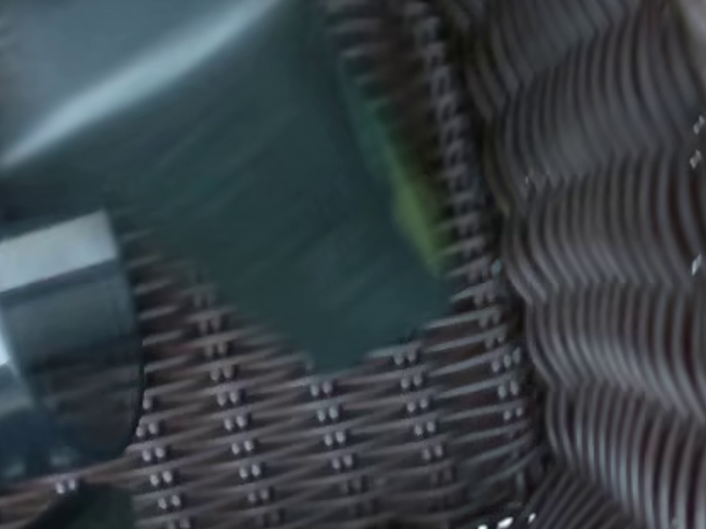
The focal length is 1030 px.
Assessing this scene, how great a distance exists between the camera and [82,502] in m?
0.115

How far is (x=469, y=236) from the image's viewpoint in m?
0.257

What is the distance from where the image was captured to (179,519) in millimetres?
261

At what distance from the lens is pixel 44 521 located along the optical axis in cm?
11.1

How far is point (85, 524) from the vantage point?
10.9 centimetres
